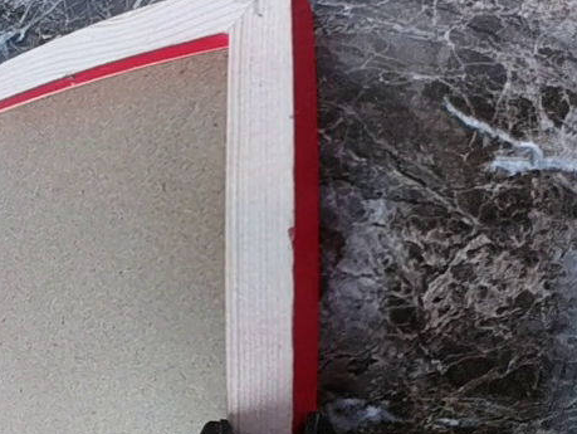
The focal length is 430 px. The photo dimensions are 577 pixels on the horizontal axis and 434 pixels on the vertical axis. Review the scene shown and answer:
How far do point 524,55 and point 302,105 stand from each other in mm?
58

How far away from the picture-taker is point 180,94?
0.12m

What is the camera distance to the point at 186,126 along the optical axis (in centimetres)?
11.5

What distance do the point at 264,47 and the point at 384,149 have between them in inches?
1.49

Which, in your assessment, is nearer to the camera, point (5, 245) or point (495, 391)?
point (495, 391)

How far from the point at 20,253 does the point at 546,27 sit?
17.9cm

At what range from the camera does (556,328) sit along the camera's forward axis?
0.281 ft

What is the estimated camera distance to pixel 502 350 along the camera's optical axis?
0.295 feet

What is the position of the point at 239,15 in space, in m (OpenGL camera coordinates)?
(-0.012, 0.051, -0.101)

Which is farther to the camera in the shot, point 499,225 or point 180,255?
point 180,255

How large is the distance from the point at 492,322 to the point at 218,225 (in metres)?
0.07

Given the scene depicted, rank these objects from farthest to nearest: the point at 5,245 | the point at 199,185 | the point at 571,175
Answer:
the point at 5,245 > the point at 199,185 > the point at 571,175

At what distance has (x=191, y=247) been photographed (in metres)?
0.11

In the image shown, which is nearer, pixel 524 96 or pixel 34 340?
pixel 524 96

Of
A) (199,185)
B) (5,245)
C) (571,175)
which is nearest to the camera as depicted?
(571,175)

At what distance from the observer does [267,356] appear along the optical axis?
92mm

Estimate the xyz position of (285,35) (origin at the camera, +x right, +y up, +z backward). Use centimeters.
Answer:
(0.0, 4.3, -9.6)

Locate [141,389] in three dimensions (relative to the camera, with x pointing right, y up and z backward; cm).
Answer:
(-4.3, -5.1, -11.4)

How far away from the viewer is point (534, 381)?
86 millimetres

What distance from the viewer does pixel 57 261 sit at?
0.417 feet

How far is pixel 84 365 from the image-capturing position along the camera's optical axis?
12.1 cm

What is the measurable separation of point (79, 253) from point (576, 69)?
0.494ft

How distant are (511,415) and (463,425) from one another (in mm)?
12
